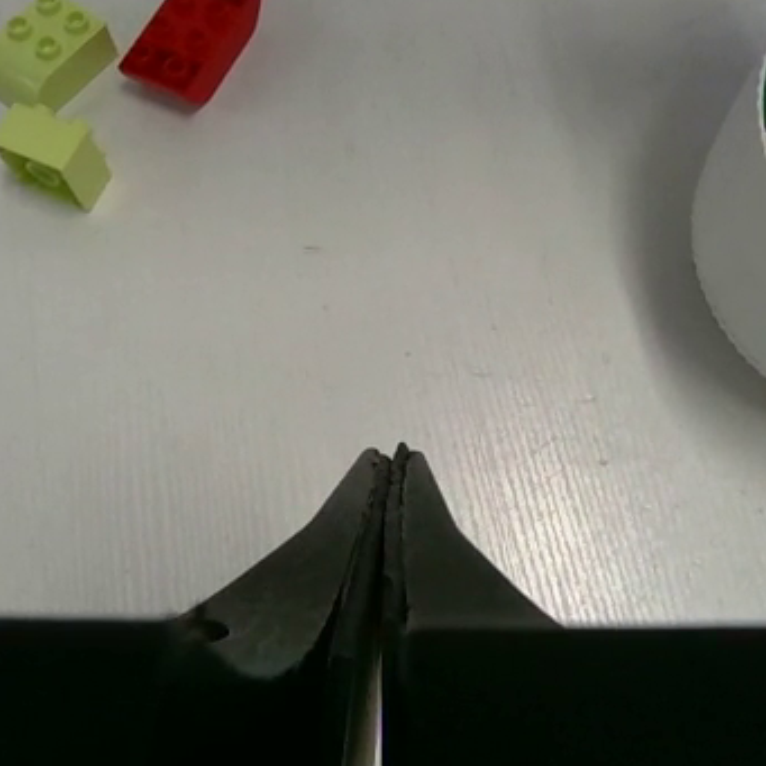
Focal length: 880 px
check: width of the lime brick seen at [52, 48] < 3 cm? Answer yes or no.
No
